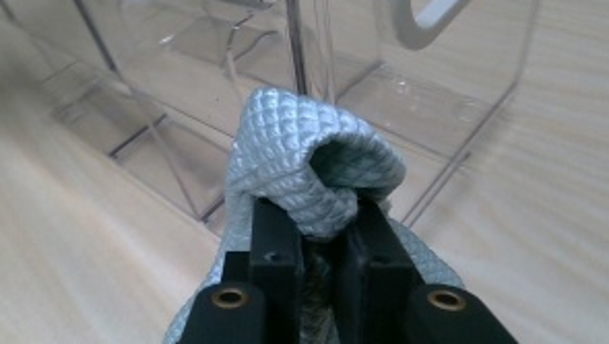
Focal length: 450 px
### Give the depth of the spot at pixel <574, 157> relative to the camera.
~21.3 cm

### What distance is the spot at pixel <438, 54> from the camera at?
~28.1 cm

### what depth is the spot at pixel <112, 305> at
~18.3 cm

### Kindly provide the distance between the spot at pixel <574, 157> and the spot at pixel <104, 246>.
~22.1 cm

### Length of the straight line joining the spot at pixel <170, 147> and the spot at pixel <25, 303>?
~10.8 cm

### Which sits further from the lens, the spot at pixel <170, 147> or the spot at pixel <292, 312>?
the spot at pixel <170, 147>

